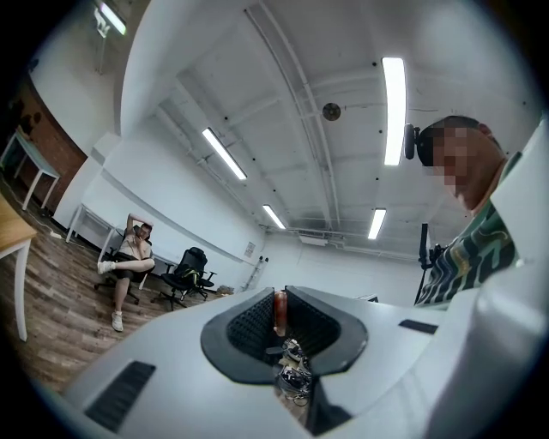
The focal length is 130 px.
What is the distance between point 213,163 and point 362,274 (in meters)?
5.525

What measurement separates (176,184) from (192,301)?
2.815 m

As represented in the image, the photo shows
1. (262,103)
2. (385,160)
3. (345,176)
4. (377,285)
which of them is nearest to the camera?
(385,160)

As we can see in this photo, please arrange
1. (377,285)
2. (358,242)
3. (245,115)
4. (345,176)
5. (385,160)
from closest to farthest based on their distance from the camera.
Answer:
(385,160) → (245,115) → (345,176) → (377,285) → (358,242)

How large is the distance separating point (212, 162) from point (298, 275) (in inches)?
177.89

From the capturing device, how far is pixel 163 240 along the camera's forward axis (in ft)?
8.192

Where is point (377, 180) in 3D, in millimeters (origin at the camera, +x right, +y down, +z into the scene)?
(2203, -903, 2345)

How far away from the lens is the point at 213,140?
189.7 cm

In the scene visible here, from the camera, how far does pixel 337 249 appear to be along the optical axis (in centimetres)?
425.1

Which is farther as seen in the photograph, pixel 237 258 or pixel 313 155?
pixel 237 258

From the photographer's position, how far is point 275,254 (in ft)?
17.023

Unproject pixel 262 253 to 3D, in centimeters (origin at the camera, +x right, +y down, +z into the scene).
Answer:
(-61.4, 137.3, 545.3)

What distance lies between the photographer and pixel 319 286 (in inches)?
156.10

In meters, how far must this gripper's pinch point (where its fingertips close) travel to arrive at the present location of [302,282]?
4.738

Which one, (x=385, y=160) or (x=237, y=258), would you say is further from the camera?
(x=237, y=258)

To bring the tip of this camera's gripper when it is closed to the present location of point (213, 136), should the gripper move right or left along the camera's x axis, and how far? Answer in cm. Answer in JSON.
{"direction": "left", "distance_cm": 109.1}

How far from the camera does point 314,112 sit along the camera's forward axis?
123.8 cm

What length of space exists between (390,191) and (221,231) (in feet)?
15.467

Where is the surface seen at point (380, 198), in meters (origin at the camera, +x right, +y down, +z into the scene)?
(2.547, -0.572, 2.675)

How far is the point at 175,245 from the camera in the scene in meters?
2.749

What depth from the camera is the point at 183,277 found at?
72.55 inches

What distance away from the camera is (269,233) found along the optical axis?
5738 millimetres

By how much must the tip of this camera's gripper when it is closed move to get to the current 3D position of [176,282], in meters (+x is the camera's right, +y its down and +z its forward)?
(-1.661, 0.948, 1.578)

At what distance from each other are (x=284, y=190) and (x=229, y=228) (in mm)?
2152

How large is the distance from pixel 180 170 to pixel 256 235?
11.652 ft

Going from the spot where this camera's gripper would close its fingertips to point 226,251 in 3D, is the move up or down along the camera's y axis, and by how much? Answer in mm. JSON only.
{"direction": "down", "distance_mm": 950}

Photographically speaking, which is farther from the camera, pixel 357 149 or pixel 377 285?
pixel 377 285
